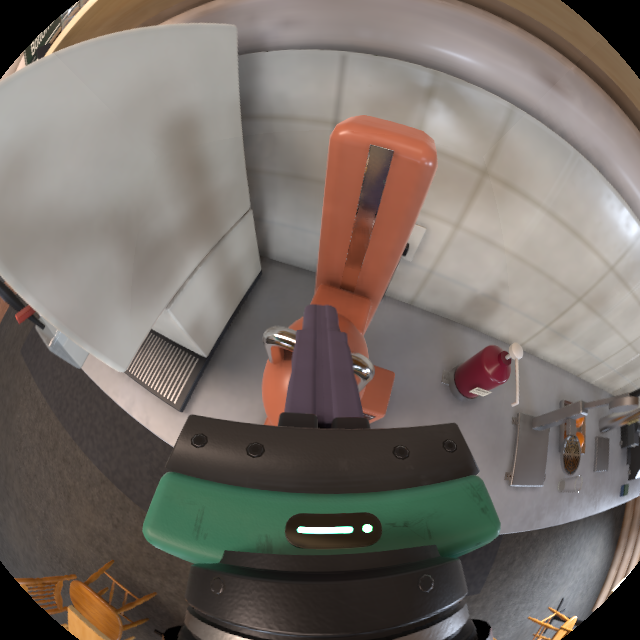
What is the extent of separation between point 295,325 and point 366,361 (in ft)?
0.291

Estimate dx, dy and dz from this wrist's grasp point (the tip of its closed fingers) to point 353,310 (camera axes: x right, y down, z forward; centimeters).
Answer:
(3.3, -0.6, 6.8)

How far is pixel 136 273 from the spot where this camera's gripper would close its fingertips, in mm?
281

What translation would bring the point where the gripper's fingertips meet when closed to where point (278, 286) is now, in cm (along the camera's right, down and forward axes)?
(-12.2, -9.5, 52.9)

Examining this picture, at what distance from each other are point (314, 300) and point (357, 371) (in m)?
0.108

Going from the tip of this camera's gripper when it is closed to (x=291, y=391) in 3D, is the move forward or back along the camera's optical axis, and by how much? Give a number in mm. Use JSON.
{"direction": "back", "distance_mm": 82}

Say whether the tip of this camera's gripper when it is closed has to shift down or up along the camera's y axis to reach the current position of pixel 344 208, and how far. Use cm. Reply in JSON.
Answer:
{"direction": "up", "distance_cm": 8.4}

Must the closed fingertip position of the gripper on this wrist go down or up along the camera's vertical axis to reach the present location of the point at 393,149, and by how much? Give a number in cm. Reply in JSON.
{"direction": "up", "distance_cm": 10.7}

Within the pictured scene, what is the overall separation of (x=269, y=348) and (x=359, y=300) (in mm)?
114

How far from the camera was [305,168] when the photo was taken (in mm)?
457

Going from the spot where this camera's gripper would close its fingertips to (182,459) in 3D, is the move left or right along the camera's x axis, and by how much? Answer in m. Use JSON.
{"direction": "left", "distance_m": 0.033}

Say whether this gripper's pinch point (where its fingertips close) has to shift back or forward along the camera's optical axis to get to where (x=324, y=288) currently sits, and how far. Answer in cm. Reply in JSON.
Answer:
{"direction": "forward", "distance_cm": 8.0}

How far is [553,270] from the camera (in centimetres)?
38.5

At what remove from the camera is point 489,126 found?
24.3 cm

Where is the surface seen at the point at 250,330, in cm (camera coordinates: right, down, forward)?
(-18.3, 2.8, 61.7)

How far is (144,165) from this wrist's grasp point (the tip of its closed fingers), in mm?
293

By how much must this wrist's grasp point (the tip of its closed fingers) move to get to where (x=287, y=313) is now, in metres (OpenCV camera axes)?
(-0.088, -0.015, 0.484)

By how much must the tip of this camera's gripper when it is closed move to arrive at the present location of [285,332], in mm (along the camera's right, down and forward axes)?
(-22, 11, -13)

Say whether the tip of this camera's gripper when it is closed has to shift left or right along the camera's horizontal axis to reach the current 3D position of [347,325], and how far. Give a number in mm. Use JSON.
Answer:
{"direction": "right", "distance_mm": 25}

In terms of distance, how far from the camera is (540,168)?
0.246 m
